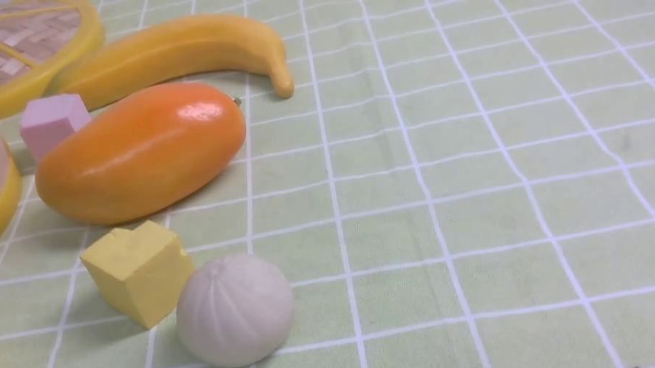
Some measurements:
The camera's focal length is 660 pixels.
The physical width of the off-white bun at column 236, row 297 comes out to 49 millimeters.
